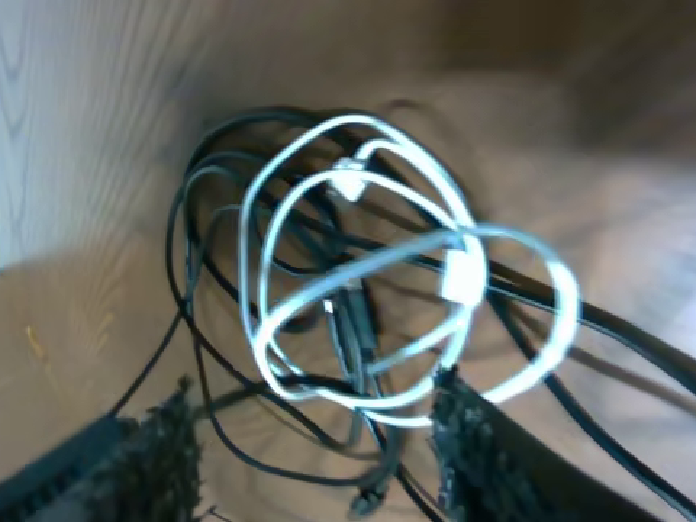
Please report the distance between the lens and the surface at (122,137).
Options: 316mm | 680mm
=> 316mm
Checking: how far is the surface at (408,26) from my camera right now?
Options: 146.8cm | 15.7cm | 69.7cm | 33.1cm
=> 15.7cm
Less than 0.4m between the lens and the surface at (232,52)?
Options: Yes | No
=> Yes
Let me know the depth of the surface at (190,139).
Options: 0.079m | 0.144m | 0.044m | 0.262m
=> 0.262m
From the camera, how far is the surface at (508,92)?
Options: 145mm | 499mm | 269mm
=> 145mm
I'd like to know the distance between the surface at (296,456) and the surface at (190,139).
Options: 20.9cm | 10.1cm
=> 20.9cm
